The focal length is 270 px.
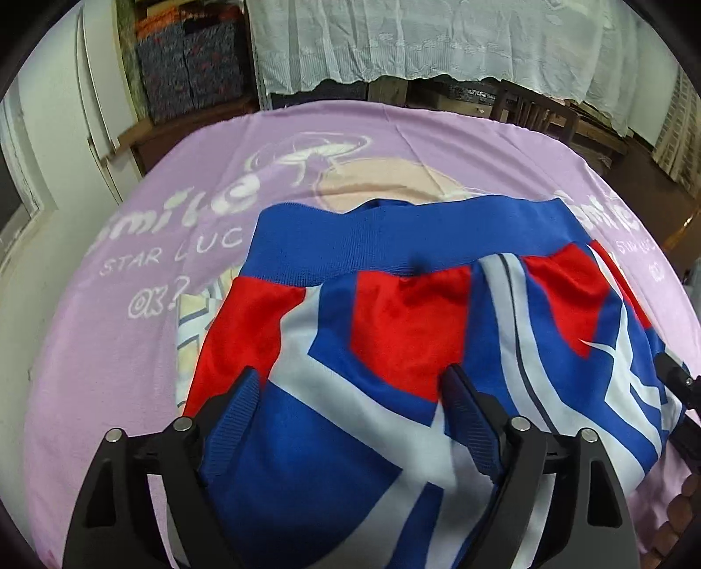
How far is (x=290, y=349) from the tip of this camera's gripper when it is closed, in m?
0.03

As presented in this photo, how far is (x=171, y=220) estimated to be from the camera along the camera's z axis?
0.712 feet

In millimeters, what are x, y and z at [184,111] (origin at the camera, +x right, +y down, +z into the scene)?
(-753, -831, 822)

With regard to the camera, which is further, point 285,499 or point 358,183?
point 358,183

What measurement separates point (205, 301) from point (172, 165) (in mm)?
320

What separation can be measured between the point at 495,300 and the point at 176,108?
139.2cm

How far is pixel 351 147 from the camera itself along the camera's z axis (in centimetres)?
29.9

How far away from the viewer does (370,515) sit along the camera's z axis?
72mm

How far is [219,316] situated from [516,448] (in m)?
0.14

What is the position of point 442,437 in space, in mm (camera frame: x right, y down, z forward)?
(35, 54, 89)

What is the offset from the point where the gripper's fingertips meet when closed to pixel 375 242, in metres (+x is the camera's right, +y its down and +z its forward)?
(0.012, -0.062, 0.003)

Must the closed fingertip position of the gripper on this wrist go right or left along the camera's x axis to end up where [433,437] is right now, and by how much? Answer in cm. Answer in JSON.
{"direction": "right", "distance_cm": 3.1}

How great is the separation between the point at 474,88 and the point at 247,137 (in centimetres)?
97.4

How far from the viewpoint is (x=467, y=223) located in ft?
0.44

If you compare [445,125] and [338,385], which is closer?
[338,385]

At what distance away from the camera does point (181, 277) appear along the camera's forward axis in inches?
6.76

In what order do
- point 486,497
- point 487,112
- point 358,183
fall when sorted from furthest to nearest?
point 487,112 → point 358,183 → point 486,497

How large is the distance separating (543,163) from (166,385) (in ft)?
1.82

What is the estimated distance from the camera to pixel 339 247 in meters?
0.13

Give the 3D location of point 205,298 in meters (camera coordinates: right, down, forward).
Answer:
(-0.084, 0.001, 0.139)

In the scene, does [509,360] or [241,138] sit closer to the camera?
[509,360]

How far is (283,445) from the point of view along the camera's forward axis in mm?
89

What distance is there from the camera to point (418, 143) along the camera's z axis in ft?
1.04

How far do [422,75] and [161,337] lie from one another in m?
1.09

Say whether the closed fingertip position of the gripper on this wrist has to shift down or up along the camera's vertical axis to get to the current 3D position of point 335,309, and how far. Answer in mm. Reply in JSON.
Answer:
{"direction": "up", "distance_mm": 29}

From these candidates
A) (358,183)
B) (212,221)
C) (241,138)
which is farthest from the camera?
(241,138)

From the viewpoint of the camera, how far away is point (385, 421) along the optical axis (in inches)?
3.59
